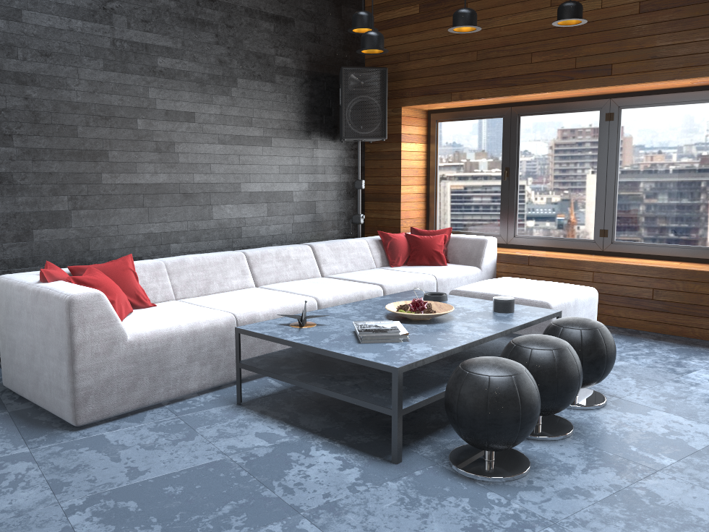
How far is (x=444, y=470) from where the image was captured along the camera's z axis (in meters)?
2.71

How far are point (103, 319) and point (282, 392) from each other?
1.09 metres

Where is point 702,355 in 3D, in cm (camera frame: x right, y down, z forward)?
(243, 62, 449)

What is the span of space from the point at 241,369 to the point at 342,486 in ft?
4.72

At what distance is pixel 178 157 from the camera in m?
5.28

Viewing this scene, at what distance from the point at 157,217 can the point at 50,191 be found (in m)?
0.87

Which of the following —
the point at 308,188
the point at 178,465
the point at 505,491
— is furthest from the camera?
the point at 308,188

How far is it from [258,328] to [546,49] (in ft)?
12.2

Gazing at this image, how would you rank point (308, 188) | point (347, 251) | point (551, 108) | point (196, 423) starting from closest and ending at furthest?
point (196, 423) < point (347, 251) < point (551, 108) < point (308, 188)

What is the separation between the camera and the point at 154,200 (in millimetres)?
5153

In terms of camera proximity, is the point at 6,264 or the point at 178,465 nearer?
the point at 178,465

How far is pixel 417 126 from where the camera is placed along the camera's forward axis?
682cm

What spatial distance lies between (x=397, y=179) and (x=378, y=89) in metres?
0.97

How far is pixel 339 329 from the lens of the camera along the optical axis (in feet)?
11.1

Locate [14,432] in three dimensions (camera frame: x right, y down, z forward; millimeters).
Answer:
(-1660, 812, 3114)

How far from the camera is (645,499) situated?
8.13 feet

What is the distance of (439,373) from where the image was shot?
328 cm

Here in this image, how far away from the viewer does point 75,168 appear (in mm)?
4658

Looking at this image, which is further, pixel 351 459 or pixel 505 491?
pixel 351 459

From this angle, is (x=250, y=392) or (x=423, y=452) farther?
(x=250, y=392)

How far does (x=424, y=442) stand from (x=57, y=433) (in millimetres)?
1775

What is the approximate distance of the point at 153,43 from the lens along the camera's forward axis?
503cm

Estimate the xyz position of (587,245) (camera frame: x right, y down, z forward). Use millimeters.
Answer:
(2137, -189, 5903)
